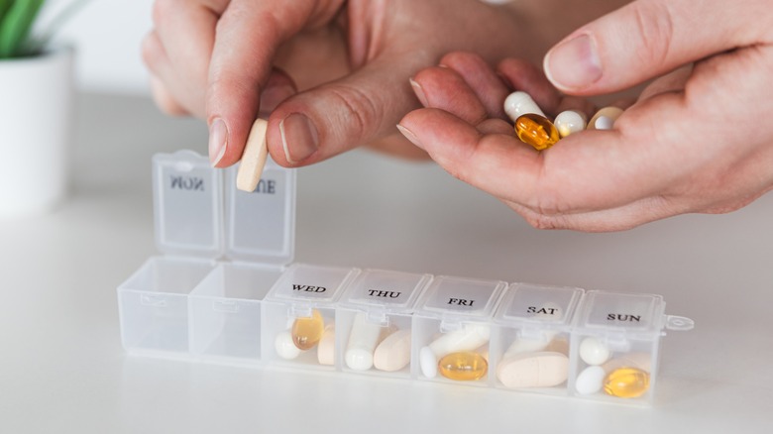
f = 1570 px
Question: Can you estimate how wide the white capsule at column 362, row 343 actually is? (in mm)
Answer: 7 millimetres

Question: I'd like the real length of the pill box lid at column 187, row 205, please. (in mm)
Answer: 32 millimetres

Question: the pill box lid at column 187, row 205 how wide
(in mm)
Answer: 20 millimetres

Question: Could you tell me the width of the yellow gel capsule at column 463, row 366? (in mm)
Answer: 7 millimetres

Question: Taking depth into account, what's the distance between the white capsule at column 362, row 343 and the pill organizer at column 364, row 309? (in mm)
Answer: 10 millimetres

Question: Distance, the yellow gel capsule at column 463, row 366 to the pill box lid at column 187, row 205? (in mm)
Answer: 110 millimetres

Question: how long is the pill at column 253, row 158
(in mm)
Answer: 20 millimetres

